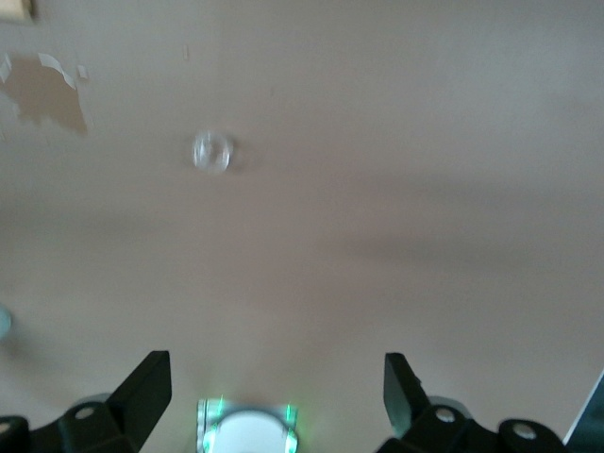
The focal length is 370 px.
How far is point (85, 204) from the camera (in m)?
0.563
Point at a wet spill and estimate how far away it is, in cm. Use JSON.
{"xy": [42, 90], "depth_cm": 50.2}
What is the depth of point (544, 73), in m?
0.511
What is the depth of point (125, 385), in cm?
12.0
